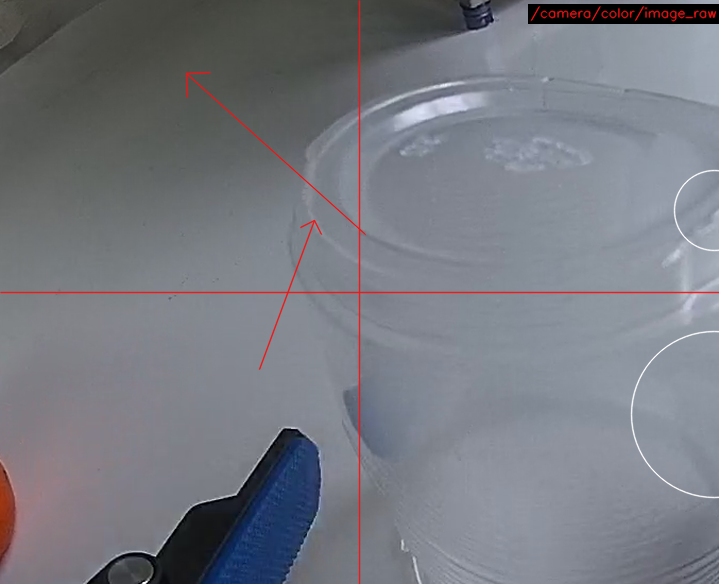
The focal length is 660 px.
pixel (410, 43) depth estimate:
26.7 centimetres
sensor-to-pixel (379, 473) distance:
13.9 centimetres
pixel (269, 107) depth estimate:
27.0 centimetres
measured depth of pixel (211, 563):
8.3 centimetres
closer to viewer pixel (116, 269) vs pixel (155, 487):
Pixel (155, 487)
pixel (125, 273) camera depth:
22.9 centimetres
